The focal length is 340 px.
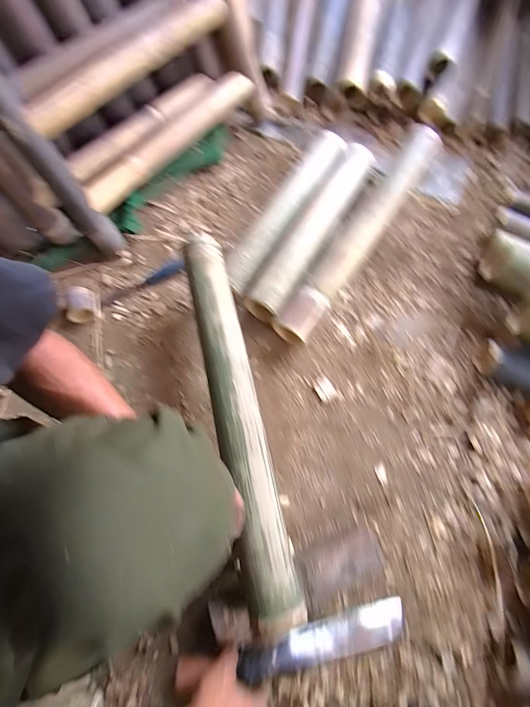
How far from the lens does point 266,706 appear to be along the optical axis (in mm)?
491

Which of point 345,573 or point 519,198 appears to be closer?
point 345,573

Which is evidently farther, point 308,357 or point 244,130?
point 244,130

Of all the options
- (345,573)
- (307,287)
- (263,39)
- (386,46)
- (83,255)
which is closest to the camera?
(345,573)

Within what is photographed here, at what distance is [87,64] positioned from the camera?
2.036ft

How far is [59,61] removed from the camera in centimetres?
61.1

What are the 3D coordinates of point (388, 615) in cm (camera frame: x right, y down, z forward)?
(18.9, 40.1, 54.5)

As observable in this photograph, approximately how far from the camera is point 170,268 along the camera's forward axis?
0.760m

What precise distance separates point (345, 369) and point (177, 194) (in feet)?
1.940

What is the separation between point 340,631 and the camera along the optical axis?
541 mm

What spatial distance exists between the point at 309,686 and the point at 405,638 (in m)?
0.162

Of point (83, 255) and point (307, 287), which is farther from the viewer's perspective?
point (83, 255)

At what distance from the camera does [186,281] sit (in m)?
0.757

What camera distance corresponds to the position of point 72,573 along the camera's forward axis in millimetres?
141

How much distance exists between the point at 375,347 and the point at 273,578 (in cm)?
45.2

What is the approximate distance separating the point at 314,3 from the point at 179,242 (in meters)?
0.942

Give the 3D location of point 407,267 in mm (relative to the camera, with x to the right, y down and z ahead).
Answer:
(325, -198, 782)

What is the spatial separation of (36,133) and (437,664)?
3.522 ft

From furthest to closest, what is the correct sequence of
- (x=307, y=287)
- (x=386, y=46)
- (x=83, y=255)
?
(x=386, y=46), (x=83, y=255), (x=307, y=287)

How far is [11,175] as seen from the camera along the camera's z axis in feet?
2.092

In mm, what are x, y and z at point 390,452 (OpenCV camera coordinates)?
(232, 182, 647)

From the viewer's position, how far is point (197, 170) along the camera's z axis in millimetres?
855

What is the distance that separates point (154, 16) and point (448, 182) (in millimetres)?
755
